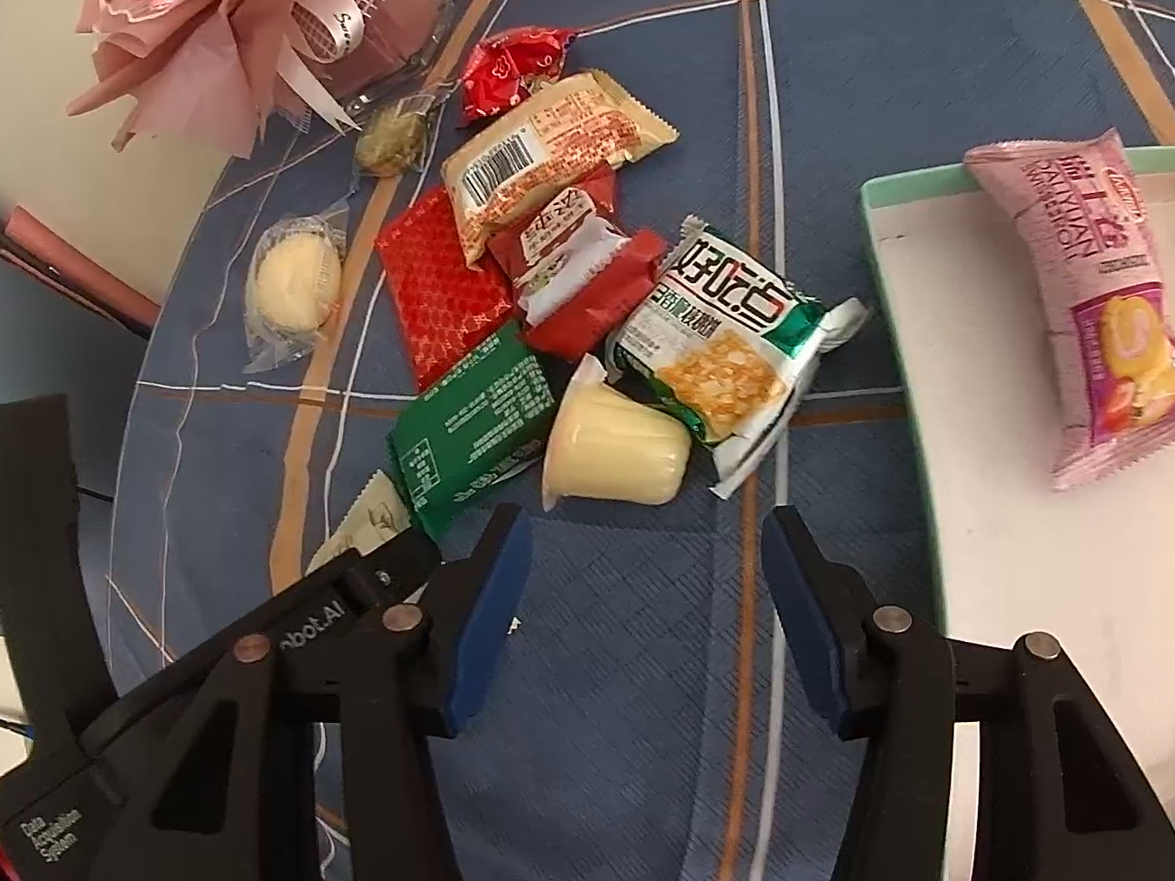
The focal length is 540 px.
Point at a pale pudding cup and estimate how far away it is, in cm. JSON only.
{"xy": [614, 449], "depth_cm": 14.8}
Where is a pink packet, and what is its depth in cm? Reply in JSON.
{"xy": [1084, 301], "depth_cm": 10.5}
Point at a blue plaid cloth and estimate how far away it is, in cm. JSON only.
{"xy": [936, 49], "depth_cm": 18.9}
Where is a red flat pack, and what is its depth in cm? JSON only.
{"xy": [441, 293], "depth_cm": 22.0}
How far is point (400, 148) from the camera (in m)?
0.270
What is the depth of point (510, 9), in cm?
33.2
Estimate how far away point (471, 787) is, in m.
0.147
